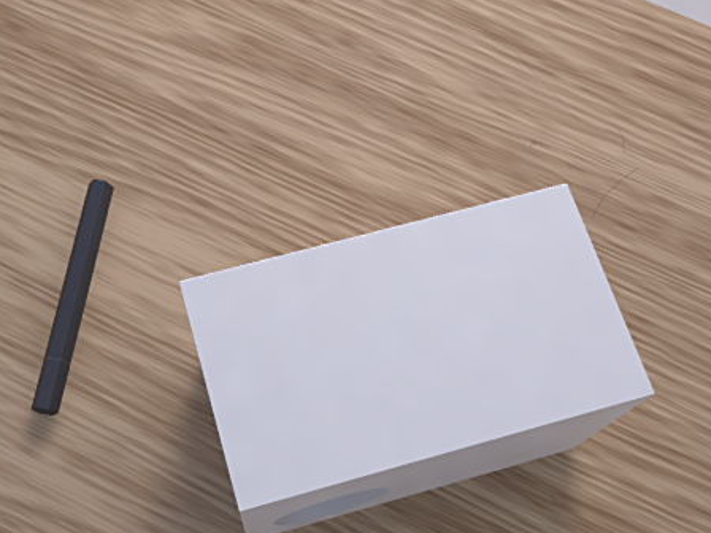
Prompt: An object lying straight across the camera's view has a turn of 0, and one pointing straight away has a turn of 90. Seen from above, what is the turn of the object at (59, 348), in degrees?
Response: 82 deg

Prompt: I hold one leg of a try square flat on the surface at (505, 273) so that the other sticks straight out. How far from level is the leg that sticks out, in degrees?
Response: 90 deg

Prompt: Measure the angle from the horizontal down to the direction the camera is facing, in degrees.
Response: 67 deg

